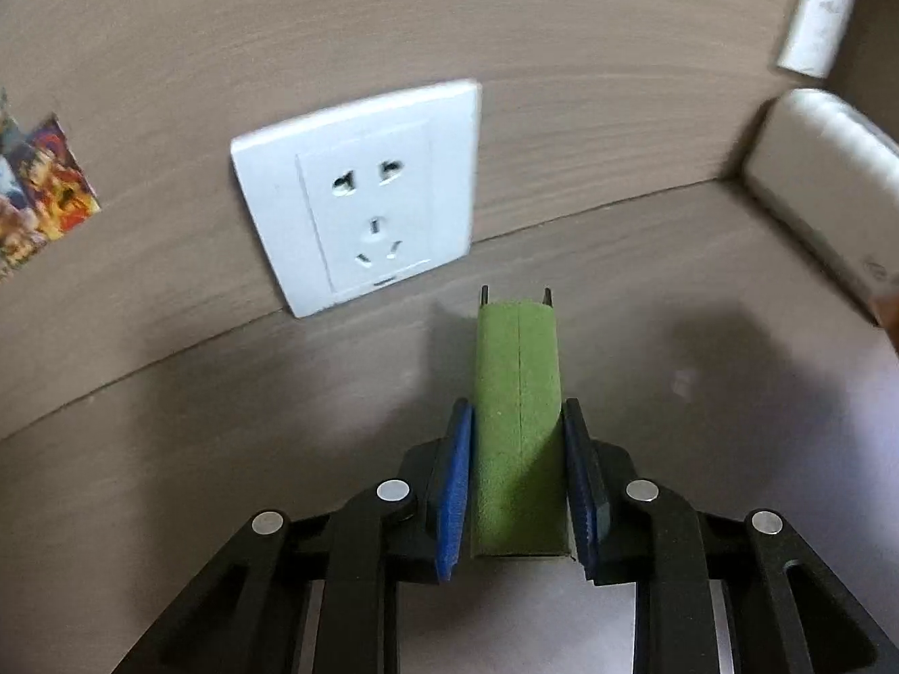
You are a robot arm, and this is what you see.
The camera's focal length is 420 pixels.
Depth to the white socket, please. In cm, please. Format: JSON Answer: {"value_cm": 13.2}
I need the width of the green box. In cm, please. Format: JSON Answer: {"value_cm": 2.2}
